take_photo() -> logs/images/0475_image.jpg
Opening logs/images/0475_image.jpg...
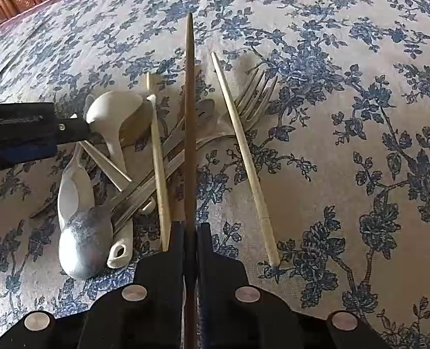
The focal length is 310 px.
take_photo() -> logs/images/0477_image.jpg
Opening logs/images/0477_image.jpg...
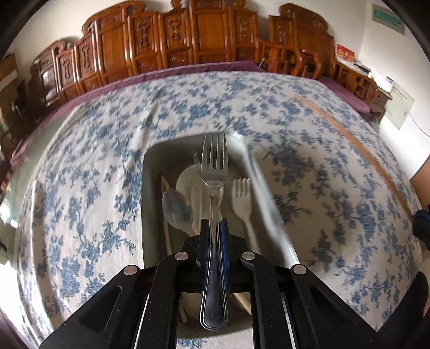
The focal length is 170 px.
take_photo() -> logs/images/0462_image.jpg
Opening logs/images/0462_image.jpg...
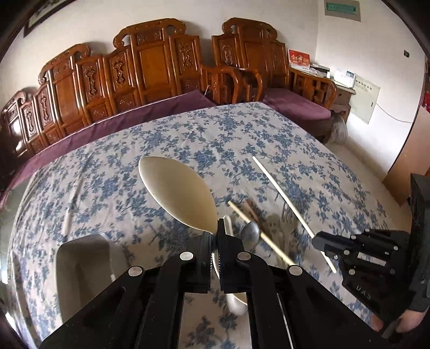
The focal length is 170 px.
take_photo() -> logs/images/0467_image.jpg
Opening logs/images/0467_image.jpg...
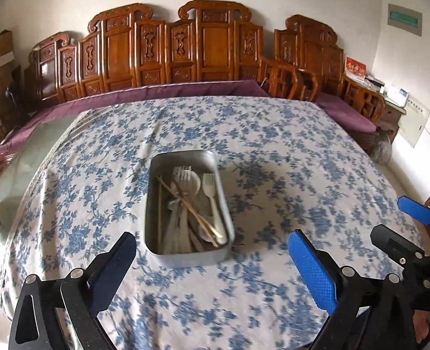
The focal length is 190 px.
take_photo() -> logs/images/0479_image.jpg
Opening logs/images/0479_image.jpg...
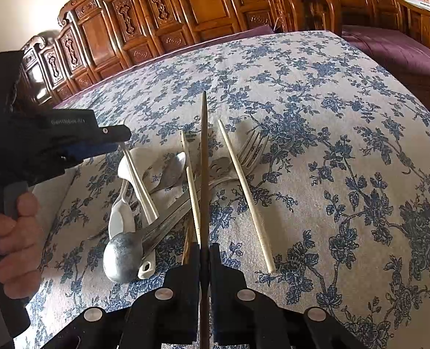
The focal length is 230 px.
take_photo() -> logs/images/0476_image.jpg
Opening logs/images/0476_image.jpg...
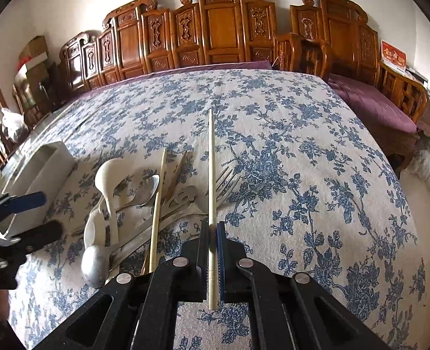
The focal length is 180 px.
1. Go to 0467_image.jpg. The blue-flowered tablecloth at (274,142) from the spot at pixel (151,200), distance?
36.4 centimeters
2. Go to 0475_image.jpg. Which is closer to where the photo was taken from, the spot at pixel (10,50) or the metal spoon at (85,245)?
the metal spoon at (85,245)
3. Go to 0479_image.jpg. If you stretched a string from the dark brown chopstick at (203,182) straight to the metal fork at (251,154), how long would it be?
9.7 centimeters
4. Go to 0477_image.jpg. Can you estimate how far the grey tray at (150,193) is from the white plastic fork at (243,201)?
10.6 centimeters
